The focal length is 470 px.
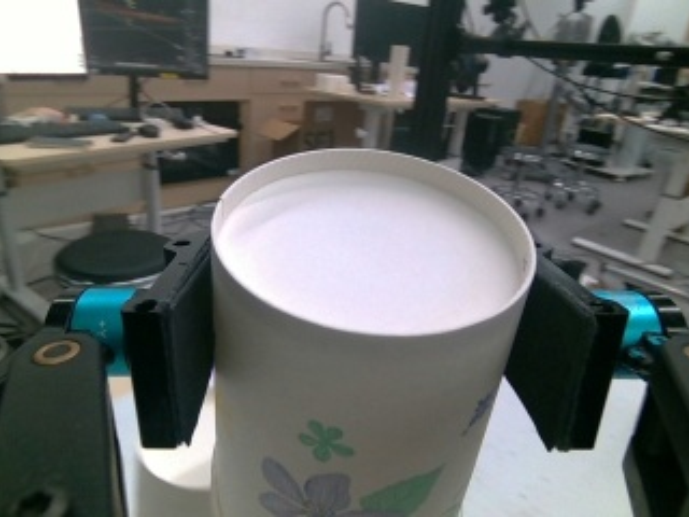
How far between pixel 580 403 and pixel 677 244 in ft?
11.46

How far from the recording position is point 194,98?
2.58 m

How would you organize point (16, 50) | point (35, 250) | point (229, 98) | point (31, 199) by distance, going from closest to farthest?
point (16, 50)
point (31, 199)
point (35, 250)
point (229, 98)

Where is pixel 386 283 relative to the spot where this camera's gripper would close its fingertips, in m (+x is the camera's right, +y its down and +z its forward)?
(0.006, -0.003, -0.037)

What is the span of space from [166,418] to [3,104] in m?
1.81

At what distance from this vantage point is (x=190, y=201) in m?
2.80

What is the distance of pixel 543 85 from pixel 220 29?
10.918 ft

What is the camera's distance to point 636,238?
9.912 ft

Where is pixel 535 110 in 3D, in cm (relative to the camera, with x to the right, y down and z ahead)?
(183.5, -142.8, 465.1)

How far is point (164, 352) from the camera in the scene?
71 millimetres

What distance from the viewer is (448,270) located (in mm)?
81

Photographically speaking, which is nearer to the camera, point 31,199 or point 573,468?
point 573,468

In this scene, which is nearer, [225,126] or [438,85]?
[438,85]

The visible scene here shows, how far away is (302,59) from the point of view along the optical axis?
3.26 m

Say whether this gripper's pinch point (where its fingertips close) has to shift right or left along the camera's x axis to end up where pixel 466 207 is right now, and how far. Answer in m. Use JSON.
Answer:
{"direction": "right", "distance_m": 0.023}

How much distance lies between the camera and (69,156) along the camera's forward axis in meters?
1.21

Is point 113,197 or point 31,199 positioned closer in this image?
point 31,199

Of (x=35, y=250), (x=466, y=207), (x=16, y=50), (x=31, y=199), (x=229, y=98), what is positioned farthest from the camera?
(x=229, y=98)

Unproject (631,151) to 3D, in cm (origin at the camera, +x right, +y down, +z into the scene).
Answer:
(258.5, -96.2, 439.1)

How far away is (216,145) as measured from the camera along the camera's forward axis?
2849 mm

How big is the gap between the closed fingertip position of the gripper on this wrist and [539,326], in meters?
0.04

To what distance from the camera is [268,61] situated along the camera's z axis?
9.270 ft

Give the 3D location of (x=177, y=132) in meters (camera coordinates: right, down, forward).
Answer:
(-0.577, -0.435, 1.576)

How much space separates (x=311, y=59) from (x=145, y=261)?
8.597ft

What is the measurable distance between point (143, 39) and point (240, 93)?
1.16 meters

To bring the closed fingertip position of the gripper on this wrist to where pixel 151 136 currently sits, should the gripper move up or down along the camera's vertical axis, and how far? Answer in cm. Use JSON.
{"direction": "up", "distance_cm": 40.6}
